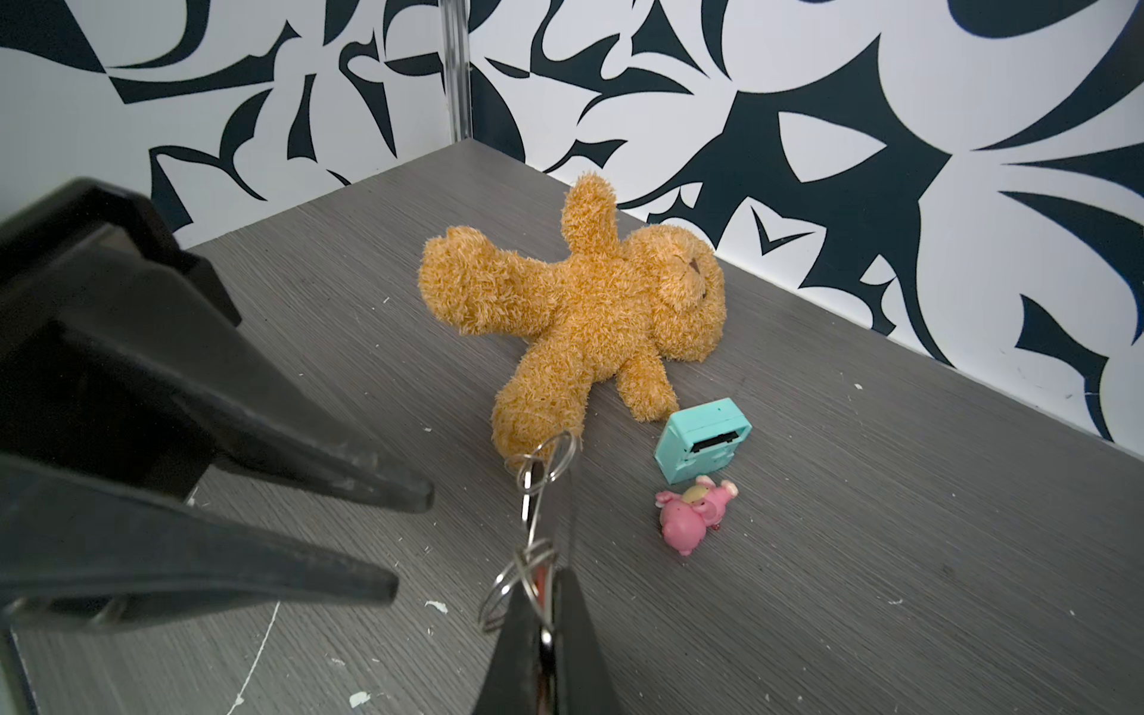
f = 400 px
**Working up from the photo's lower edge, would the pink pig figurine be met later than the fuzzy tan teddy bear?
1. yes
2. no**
2. no

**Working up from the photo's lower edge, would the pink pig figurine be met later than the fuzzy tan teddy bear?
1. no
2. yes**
1. no

